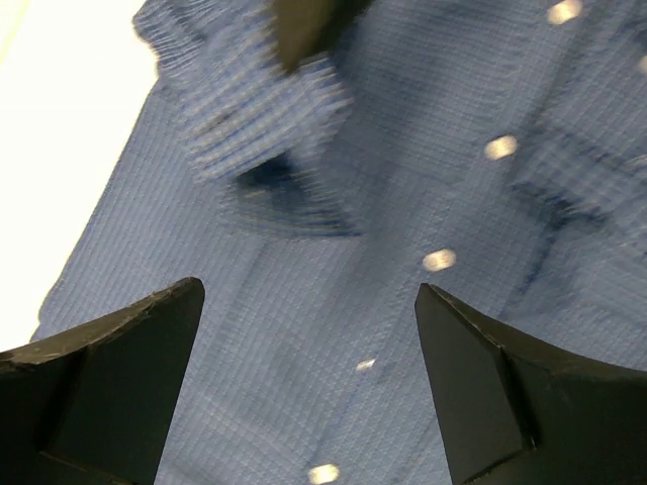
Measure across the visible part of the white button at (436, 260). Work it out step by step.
Physical span ~ 2.2 cm
Edges: (423, 265), (455, 255)
Apparent span = sqrt((455 - 423)**2 + (265 - 255)**2) = 34 px
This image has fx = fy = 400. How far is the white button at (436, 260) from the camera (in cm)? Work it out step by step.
Depth = focal length * physical span / apparent span = 400 * 2.2 / 34 = 25.9 cm
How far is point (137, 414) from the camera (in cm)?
10.2
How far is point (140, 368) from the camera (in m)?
0.103
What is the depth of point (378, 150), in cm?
28.3
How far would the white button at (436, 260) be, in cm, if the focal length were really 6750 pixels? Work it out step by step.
Depth = focal length * physical span / apparent span = 6750 * 2.2 / 34 = 436.8 cm
